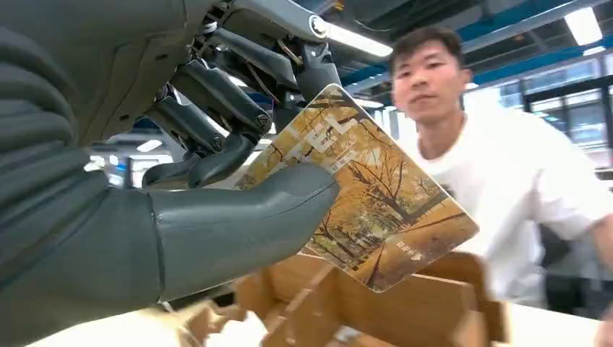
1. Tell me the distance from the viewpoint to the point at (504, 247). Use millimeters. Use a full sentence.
The depth of the point at (504, 247) is 626 mm.
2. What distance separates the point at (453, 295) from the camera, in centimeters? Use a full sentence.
The depth of the point at (453, 295) is 16.5 cm.
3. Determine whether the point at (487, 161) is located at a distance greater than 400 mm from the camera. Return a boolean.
True
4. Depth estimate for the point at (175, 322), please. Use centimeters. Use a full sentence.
From where the picture was taken, the point at (175, 322) is about 47.6 cm away.
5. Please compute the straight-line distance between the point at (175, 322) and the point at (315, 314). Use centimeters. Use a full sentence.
The Euclidean distance from the point at (175, 322) to the point at (315, 314) measures 35.9 cm.
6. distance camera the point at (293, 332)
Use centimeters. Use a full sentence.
Seen from the camera, the point at (293, 332) lies at a depth of 20.5 cm.
